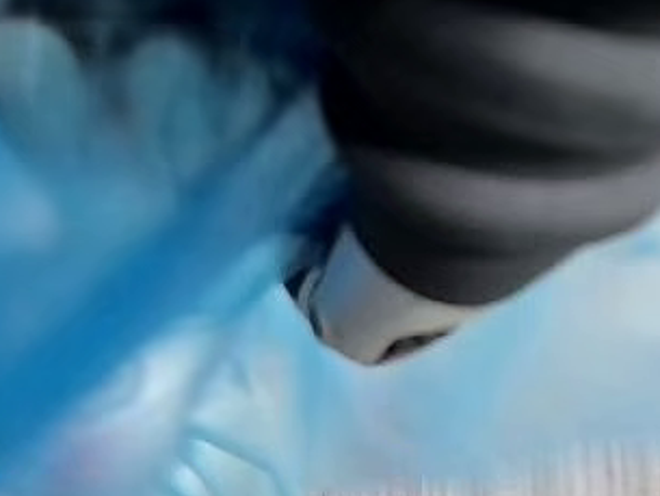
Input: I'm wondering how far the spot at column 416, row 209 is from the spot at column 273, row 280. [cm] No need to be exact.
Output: Straight line: 4cm.
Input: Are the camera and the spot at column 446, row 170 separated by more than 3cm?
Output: yes
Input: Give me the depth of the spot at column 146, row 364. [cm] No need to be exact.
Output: About 12cm from the camera.
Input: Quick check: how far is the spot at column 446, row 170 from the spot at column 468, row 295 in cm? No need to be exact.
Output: roughly 2cm
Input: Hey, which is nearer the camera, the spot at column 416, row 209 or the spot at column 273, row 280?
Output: Closer: the spot at column 416, row 209
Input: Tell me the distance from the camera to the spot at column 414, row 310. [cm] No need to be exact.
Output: Looks like 9cm.
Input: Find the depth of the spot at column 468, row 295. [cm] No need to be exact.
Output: Depth: 8cm.
